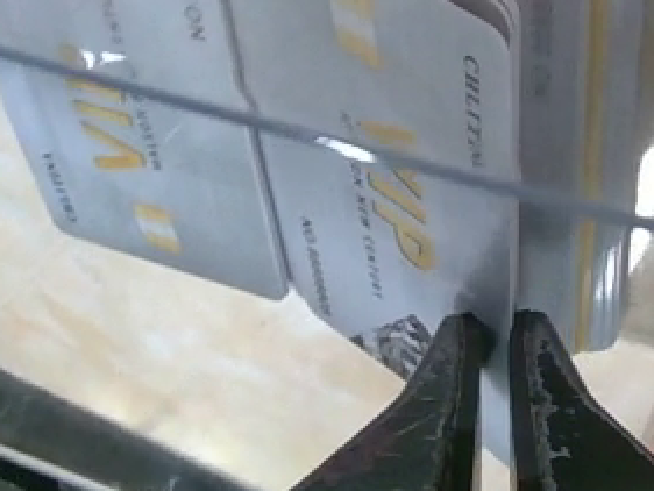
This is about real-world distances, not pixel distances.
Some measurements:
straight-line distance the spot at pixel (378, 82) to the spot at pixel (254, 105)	2.8 cm
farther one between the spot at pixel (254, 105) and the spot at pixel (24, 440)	the spot at pixel (24, 440)
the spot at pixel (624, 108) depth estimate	14.1 cm
